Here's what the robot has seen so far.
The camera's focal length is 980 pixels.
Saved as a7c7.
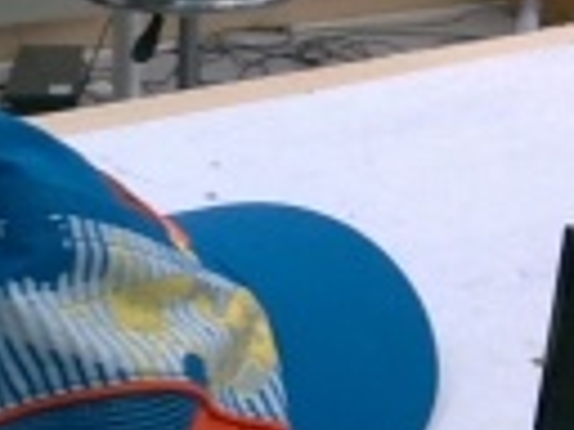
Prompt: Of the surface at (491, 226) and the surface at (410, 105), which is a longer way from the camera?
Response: surface at (410, 105)

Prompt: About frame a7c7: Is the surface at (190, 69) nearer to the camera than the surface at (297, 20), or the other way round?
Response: surface at (190, 69)

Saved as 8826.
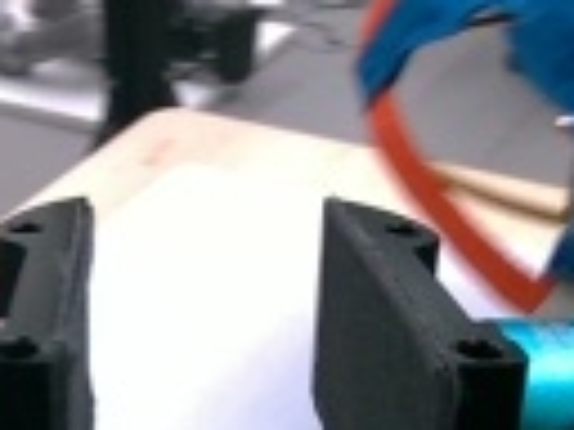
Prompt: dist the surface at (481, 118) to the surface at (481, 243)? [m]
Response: 1.973

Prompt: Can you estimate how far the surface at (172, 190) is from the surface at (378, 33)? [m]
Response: 0.349

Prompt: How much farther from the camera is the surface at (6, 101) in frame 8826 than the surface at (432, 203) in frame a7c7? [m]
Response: 1.763

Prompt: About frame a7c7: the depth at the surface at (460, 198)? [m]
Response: 0.427

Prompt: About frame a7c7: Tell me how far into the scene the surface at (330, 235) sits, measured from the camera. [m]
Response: 0.343

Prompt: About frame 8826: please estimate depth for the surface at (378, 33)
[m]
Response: 0.294

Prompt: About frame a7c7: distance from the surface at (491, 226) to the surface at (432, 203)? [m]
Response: 0.026

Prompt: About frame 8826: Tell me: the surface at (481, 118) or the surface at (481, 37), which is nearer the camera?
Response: surface at (481, 118)

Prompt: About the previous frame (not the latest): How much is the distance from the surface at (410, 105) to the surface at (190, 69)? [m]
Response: 0.886

